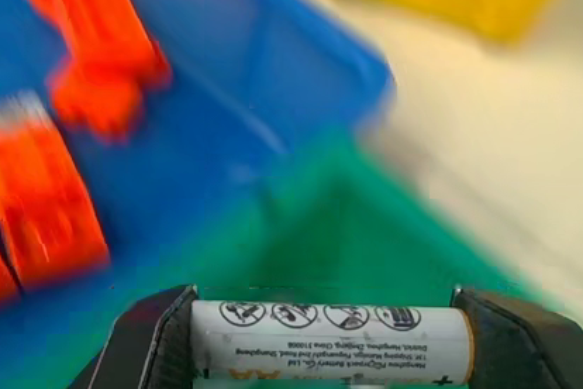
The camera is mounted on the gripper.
Hey, how wide's the battery?
1.2 cm
What is the longest measurement of the battery?
A: 2.7 cm B: 4.6 cm
B: 4.6 cm
